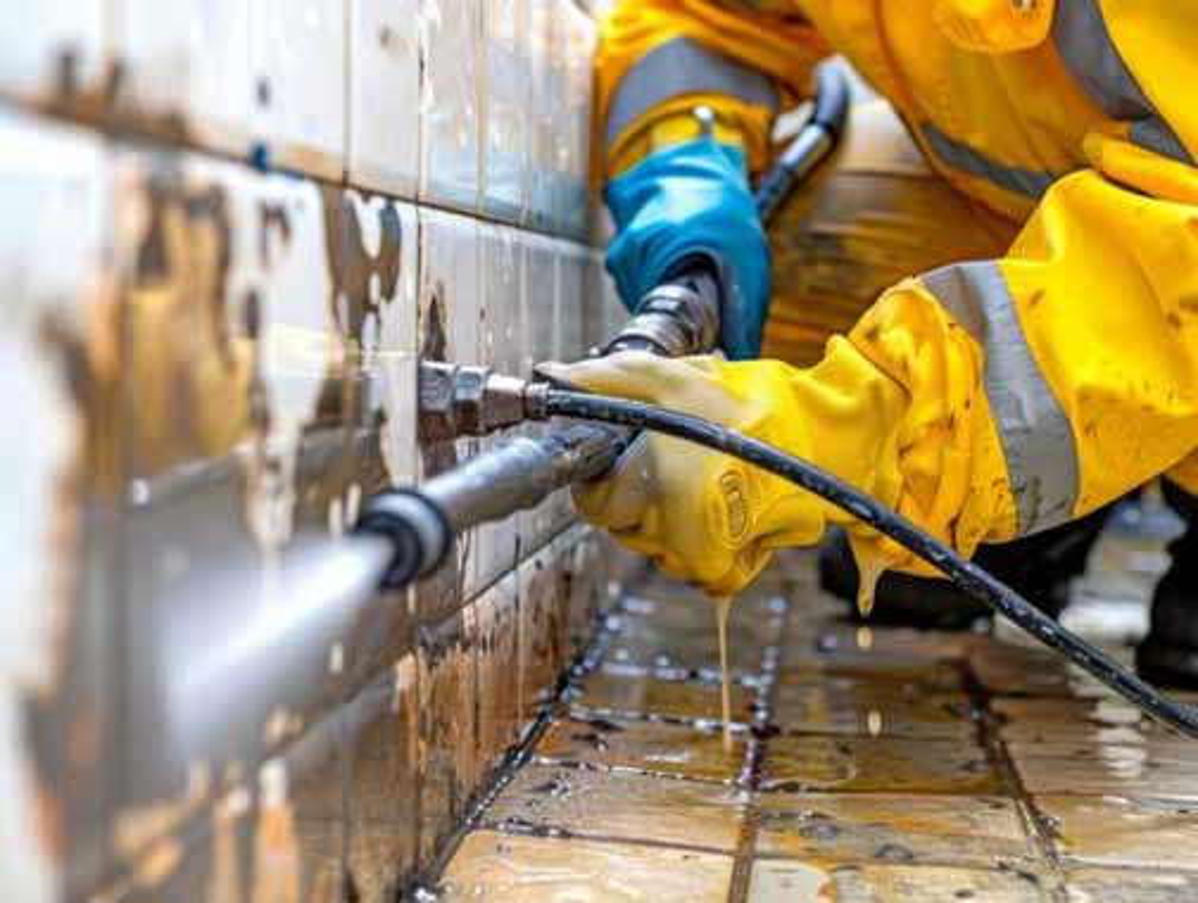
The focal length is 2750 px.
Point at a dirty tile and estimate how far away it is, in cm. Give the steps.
Location: (892, 830)
Endpoints: (759, 825), (1025, 835)
Size in pixels = sqrt((1025 - 759)**2 + (835 - 825)**2) = 266 px
Actual size ~ 14.9 cm
Depth = focal length * actual size / size in pixels = 2750 * 14.9 / 266 = 154.0 cm
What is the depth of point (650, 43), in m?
1.99
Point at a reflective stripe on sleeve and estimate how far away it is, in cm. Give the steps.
Location: (1016, 395)
Endpoints: (966, 264), (1063, 521)
Size in pixels = sqrt((1063 - 966)**2 + (521 - 264)**2) = 275 px
Actual size ~ 15.4 cm
Depth = focal length * actual size / size in pixels = 2750 * 15.4 / 275 = 154.0 cm
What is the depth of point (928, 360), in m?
1.54
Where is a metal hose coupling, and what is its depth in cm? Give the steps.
Location: (474, 400)
Endpoints: (419, 400), (543, 400)
Size in pixels = 543 - 419 = 124 px
Actual size ~ 6.3 cm
Depth = focal length * actual size / size in pixels = 2750 * 6.3 / 124 = 139.7 cm
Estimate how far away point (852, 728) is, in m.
1.78
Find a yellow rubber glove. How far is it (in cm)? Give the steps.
Location: (726, 490)
Endpoints: (578, 495), (902, 414)
Size in pixels = sqrt((902 - 578)**2 + (495 - 414)**2) = 334 px
Actual size ~ 18.4 cm
Depth = focal length * actual size / size in pixels = 2750 * 18.4 / 334 = 151.5 cm
